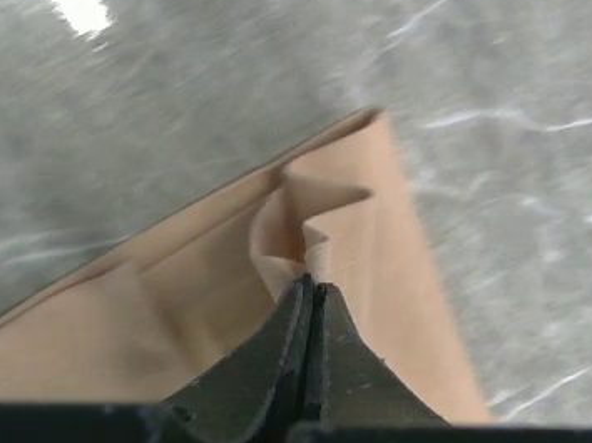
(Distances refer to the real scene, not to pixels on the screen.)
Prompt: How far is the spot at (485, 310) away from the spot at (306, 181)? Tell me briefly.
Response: approx 10.6cm

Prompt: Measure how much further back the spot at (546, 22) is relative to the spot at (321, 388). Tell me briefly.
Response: 15.5cm behind.

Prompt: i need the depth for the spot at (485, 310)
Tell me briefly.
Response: Roughly 26.6cm.

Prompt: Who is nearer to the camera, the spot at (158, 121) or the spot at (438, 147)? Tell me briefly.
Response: Should be the spot at (158, 121).

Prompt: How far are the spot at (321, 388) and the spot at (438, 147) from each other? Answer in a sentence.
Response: That's roughly 16.3cm.

